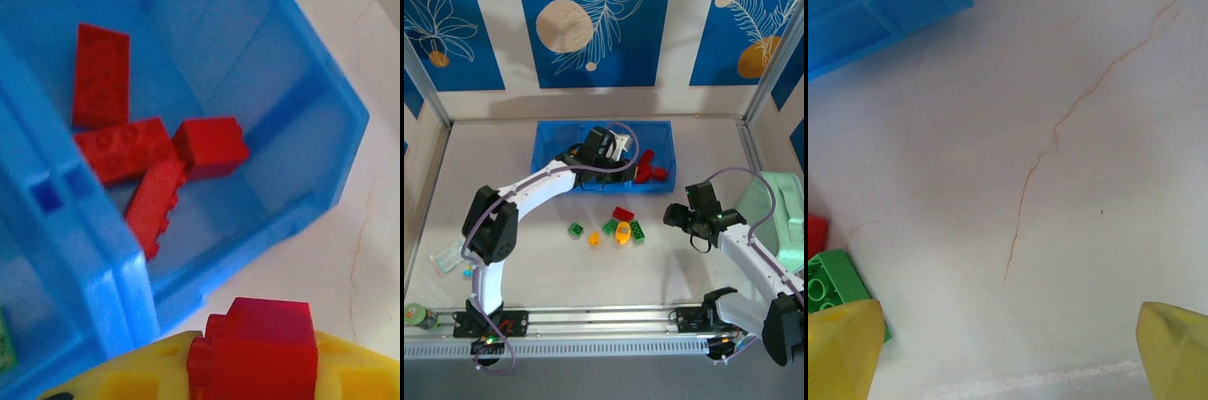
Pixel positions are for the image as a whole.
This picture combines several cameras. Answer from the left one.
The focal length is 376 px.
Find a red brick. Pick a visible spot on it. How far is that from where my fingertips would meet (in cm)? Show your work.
Where the fingertips would meet: at (250, 351), depth ~ 9.4 cm
Red brick: at (258, 354), depth ~ 6.6 cm
Ahead = object depth - fingertip depth = 6.6 - 9.4 = -2.8 cm
Right of the fingertips ~ 0.1 cm
Down from the fingertips ~ -0.9 cm
Straight-line distance = sqrt(ahead**2 + right**2 + down**2) = sqrt((-2.8)**2 + 0.1**2 + (-0.9)**2) = 2.9 cm
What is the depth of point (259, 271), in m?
0.27
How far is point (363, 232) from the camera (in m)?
0.33
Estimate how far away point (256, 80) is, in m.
0.23
